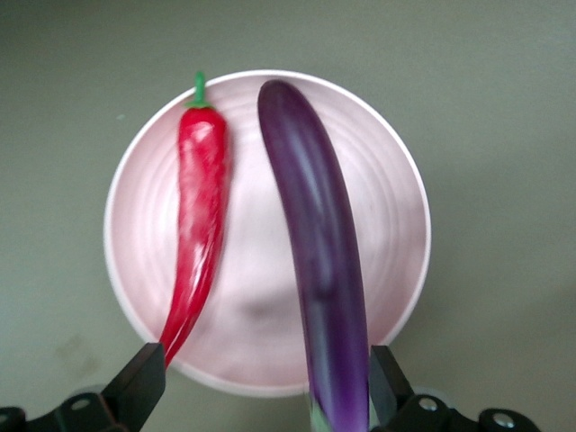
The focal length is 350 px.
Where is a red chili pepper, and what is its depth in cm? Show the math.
Position in the image: (202, 132)
Edges: (178, 219), (223, 223)
Size in the image = √((223 - 178)² + (223 - 219)²) = 45 px
Real size ≈ 2.7 cm
Distance = focal length × real size / size in the image = 350 × 2.7 / 45 = 21.0 cm
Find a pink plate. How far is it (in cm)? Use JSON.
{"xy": [243, 348], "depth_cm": 23.2}
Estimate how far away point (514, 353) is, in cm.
24.1
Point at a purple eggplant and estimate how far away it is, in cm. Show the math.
Position in the image: (297, 139)
Edges: (293, 260), (357, 248)
Size in the image = √((357 - 293)² + (260 - 248)²) = 65 px
Real size ≈ 3.5 cm
Distance = focal length × real size / size in the image = 350 × 3.5 / 65 = 18.8 cm
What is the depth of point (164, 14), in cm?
23.1
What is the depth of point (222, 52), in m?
0.232
